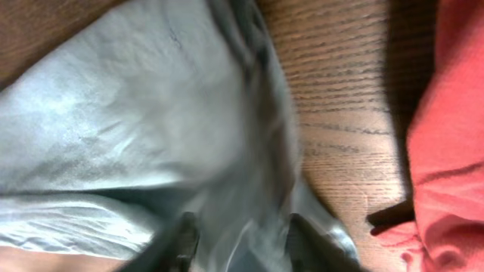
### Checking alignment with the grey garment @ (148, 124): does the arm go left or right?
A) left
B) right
A)

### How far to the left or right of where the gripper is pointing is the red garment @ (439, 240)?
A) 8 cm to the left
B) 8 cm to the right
B)

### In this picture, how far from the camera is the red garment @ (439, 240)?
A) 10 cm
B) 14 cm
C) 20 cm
A)

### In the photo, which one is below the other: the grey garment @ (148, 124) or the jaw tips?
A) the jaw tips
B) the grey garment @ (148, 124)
A)

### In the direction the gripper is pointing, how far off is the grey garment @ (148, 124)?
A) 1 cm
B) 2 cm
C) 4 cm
C)

